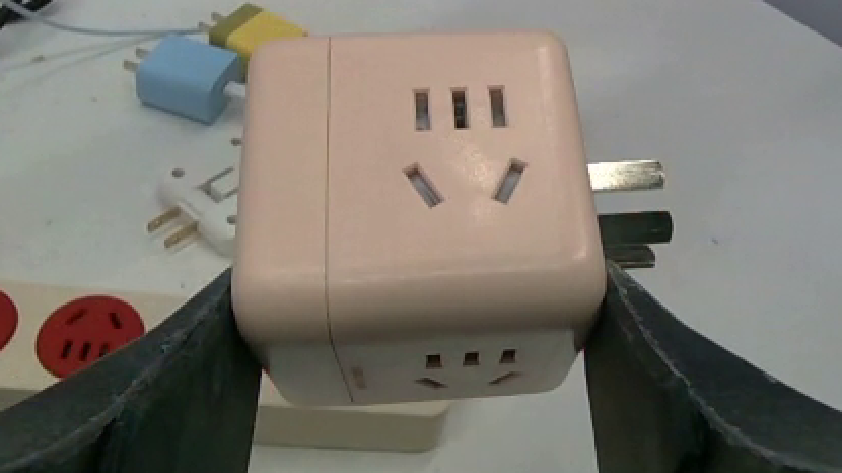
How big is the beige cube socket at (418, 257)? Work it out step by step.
Physical size ≈ 6.4 cm
Endpoints: (413, 34), (422, 398)
Size in the image = √((422 - 413)² + (398 - 34)²) = 364 px
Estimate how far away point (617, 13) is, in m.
0.623
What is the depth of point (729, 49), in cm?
62.0
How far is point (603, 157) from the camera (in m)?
0.484
